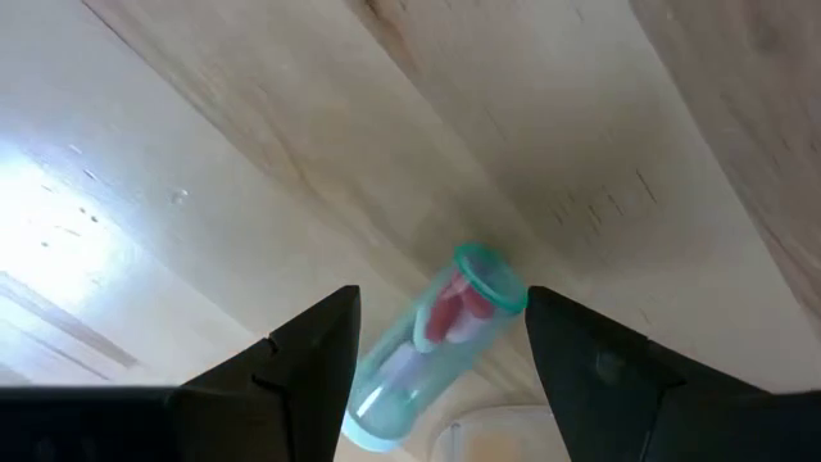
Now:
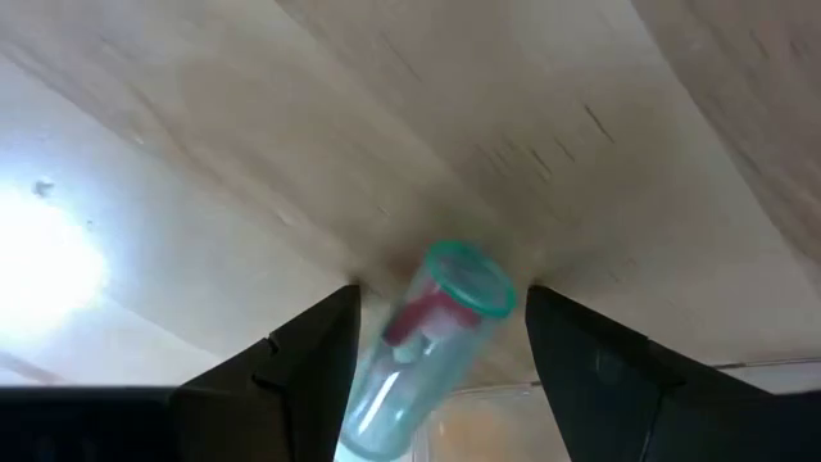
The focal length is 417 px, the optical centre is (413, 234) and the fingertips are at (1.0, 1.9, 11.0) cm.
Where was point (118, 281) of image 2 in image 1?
[205, 272]
